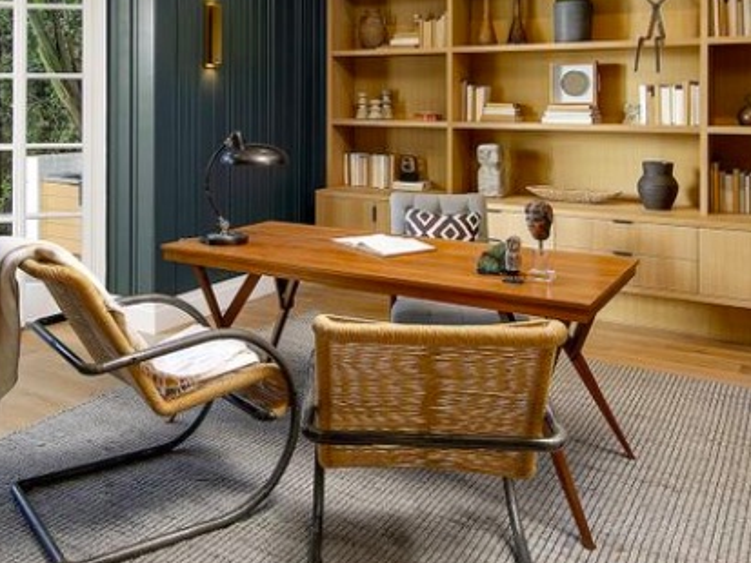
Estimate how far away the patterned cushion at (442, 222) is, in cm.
392.8
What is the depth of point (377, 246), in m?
3.283
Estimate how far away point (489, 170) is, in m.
5.172
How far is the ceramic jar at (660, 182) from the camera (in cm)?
452.3
